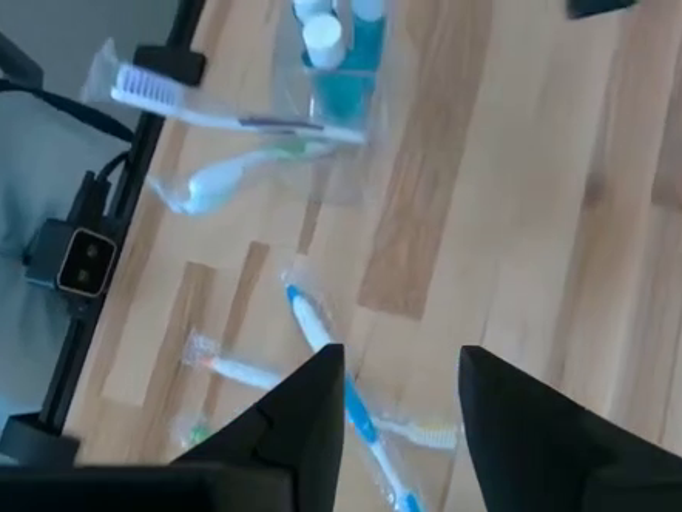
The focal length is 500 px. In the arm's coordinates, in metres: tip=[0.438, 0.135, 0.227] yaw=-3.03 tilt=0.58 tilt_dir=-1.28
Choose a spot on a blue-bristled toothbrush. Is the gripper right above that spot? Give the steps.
Blue-bristled toothbrush: at (408, 503)
Where the gripper would land: (409, 378)
Error right in the image ≈ -0.002 m
Error up in the image ≈ -0.076 m
Image right, in the arm's axes = (cos(yaw), sin(yaw)) = (cos(-3.03), sin(-3.03)) = (-0.994, -0.111)
Image up, in the arm's axes = (-sin(yaw), cos(yaw)) = (0.111, -0.994)
Move = error right · image right + error up · image up = -0.002 · (-0.994, -0.111) + (-0.076) · (0.111, -0.994) = (-0.006, 0.076) m
Target = tip + move = (0.438, 0.135) + (-0.006, 0.076) = (0.432, 0.211) m
Length of the move = √((-0.006)² + 0.076²) = 0.076 m
Lined up (within 0.02 m)? 0.076 ≥ 0.02, so no
